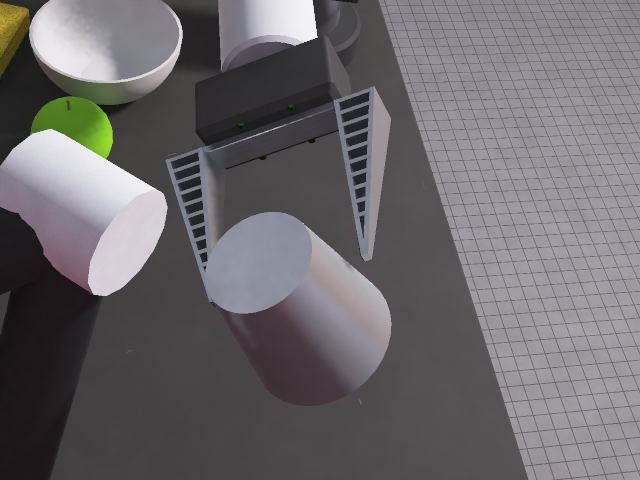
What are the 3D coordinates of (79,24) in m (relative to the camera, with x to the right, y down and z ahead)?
(-0.229, -0.205, 0.937)

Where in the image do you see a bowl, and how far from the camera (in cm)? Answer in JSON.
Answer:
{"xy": [106, 47], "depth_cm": 95.0}

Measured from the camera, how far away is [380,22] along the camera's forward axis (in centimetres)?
103.3

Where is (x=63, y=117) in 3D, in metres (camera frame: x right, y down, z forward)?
(-0.211, -0.101, 0.810)

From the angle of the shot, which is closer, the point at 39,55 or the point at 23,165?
the point at 23,165

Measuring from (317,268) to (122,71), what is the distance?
0.508 metres

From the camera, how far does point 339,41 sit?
952 mm

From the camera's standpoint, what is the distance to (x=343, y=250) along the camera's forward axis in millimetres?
836

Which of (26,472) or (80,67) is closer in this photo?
(26,472)

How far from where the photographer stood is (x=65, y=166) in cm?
45.5

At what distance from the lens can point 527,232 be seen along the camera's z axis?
78.13 inches

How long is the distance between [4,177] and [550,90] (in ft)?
6.427

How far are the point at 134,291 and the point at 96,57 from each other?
0.275 metres

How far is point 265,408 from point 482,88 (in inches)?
64.32

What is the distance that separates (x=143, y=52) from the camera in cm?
94.7

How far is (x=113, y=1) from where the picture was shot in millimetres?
939

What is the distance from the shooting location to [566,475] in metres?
1.654

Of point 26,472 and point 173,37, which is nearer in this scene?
point 26,472
